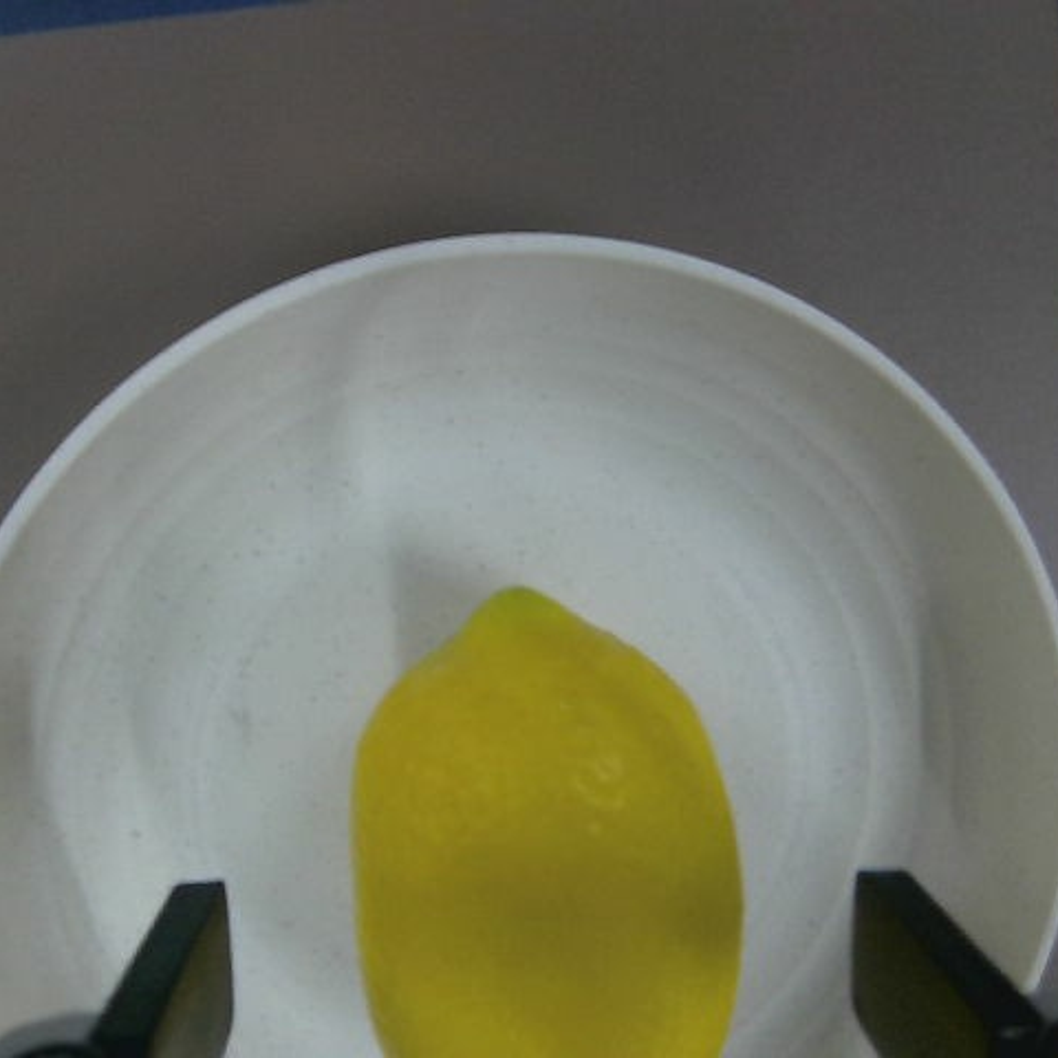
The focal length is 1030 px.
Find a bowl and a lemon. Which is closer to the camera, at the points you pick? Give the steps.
Bowl: at (618, 428), depth ~ 18.5 cm
Lemon: at (549, 887), depth ~ 13.7 cm
Comparison: 13.7 < 18.5
Closer to the camera: lemon
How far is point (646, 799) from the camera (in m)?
0.14
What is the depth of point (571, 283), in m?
0.17
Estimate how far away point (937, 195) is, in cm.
19.0
